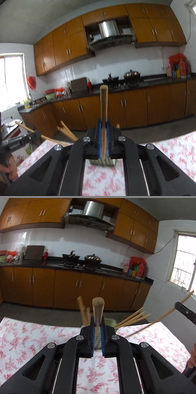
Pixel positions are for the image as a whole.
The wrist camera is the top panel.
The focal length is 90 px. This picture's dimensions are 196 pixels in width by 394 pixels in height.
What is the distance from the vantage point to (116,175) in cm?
27.8

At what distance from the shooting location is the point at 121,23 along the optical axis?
1418mm

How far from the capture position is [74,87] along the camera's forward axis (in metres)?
2.118

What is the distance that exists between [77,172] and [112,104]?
4.699ft

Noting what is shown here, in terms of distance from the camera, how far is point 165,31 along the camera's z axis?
1.002 meters

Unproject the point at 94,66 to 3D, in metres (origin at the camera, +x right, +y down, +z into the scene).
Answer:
(-0.075, -0.681, 1.932)

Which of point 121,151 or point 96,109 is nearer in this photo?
point 121,151

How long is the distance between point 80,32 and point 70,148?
1.926 meters

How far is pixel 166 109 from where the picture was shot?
120.6cm

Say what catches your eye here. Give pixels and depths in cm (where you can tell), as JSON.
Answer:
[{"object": "cloth", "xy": [179, 150]}, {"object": "chopstick", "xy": [103, 108], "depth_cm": 10.0}]

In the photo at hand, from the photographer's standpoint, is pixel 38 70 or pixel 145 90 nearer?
pixel 145 90

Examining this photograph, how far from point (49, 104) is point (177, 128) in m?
2.508

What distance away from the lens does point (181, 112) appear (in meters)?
1.120

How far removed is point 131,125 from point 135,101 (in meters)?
0.445

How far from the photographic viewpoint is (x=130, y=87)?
1324 millimetres

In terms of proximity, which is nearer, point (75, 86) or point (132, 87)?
point (132, 87)

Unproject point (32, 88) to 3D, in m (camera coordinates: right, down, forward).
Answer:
(-1.638, -0.230, 1.880)

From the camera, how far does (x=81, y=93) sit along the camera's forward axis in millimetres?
1750
